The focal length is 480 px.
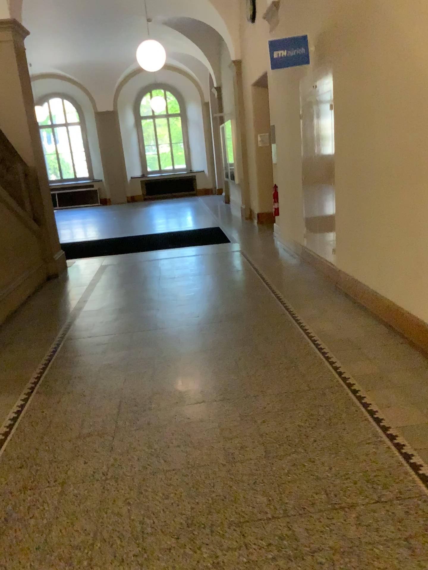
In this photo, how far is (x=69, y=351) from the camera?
388 cm

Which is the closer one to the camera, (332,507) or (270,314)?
(332,507)

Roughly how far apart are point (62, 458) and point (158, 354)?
132 centimetres

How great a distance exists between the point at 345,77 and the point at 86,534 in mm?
3978

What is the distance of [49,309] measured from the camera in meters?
5.00

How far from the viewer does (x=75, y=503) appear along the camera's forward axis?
7.05 feet

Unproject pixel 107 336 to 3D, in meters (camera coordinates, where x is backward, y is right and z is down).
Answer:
(-4.15, -0.93, 0.50)

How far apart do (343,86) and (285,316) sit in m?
2.12

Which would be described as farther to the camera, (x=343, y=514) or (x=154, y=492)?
(x=154, y=492)

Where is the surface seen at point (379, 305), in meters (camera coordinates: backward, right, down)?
(-3.90, 1.36, 0.22)

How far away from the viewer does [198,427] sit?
104 inches

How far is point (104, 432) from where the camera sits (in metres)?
2.68

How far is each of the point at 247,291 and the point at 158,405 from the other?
2264 mm

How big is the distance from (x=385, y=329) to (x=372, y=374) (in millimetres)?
813

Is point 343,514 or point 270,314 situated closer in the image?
point 343,514

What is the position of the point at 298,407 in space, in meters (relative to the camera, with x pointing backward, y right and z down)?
(-2.76, 0.50, 0.75)

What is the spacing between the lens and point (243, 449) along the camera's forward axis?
2420 mm

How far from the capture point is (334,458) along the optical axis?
2283mm

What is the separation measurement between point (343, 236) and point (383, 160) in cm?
116

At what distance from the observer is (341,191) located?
15.1ft

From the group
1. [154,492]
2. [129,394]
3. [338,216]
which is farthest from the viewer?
[338,216]

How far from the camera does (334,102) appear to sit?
15.0 feet

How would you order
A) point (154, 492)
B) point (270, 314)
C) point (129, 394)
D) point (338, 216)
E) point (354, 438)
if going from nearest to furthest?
point (154, 492), point (354, 438), point (129, 394), point (270, 314), point (338, 216)
